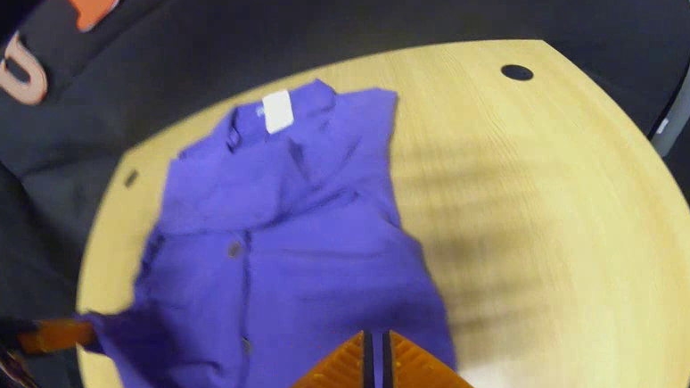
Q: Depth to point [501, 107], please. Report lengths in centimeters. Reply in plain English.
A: Point [501, 107] lies at roughly 33.6 centimeters from the camera.
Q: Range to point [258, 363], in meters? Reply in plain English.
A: The camera sees point [258, 363] at a depth of 0.214 meters.
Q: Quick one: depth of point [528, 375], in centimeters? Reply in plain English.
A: Point [528, 375] appears at a camera distance of 15.4 centimeters.
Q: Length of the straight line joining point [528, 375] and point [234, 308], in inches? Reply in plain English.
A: Taking depth into account, point [528, 375] and point [234, 308] are 11.2 inches apart.
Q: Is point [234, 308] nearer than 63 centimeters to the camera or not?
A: yes
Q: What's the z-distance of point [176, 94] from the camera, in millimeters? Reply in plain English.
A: Point [176, 94] sits 497 millimeters from the camera.
